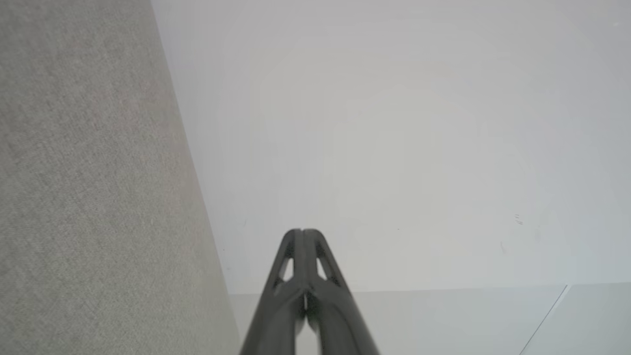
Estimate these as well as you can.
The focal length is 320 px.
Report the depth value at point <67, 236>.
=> 16.1 centimetres
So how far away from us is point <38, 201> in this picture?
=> 14.5 centimetres
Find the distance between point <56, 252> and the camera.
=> 15.3 centimetres
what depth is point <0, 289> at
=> 12.3 centimetres
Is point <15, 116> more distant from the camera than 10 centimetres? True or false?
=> True
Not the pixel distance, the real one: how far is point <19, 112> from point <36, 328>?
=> 10.2 centimetres
